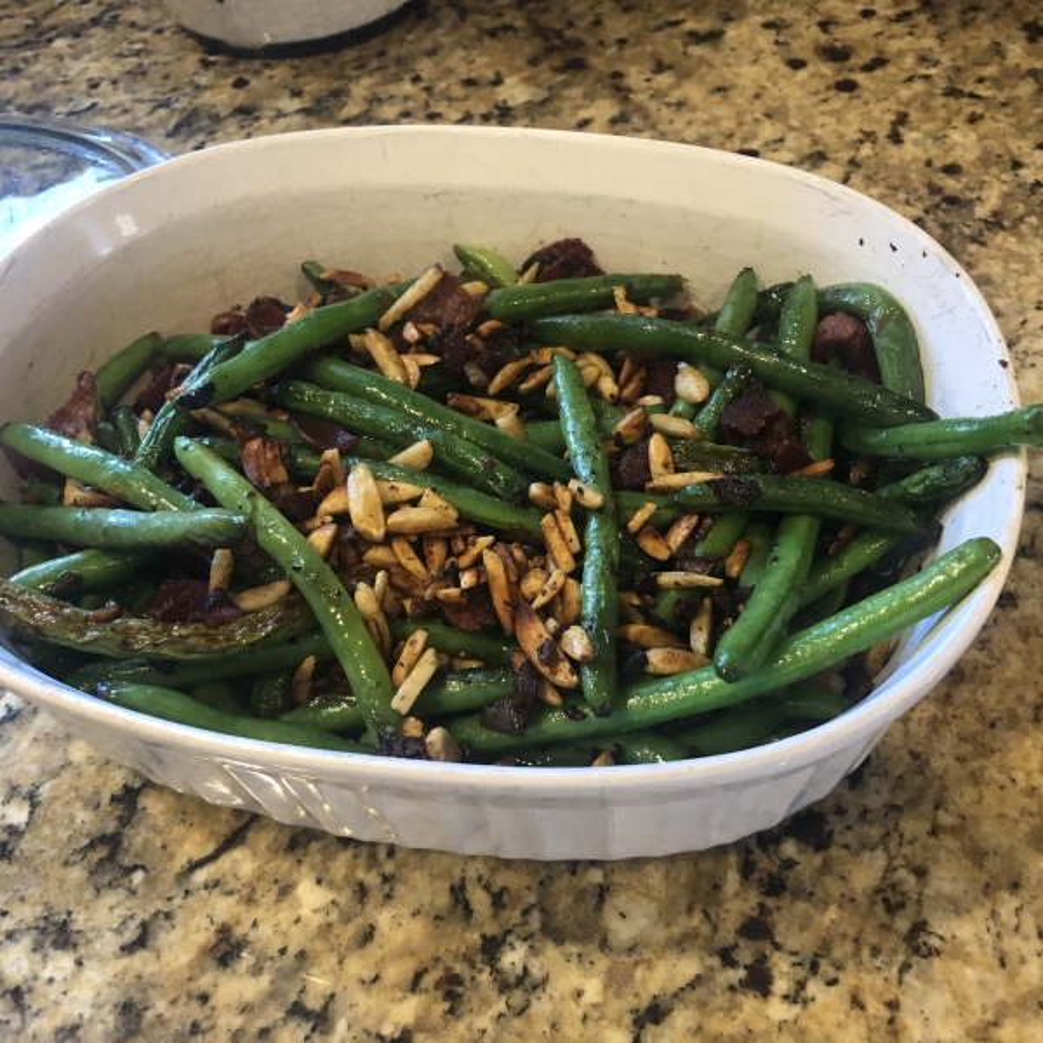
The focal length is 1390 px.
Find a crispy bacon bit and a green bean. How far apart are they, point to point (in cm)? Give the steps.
Crispy bacon bit: pixel (564, 261), depth: about 41.1 cm
Green bean: pixel (774, 673), depth: about 31.3 cm
Difference across the image: about 12.0 cm
Depth difference = 41.1 - 31.3 = 9.8 cm
Distance = sqrt(difference across the image^2 + depth difference^2) = sqrt(12.0^2 + 9.8^2) = 15.5 cm
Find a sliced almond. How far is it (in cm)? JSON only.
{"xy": [543, 649], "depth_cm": 32.1}
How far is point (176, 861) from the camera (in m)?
0.342
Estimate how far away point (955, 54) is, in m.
0.515
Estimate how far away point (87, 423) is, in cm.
39.6
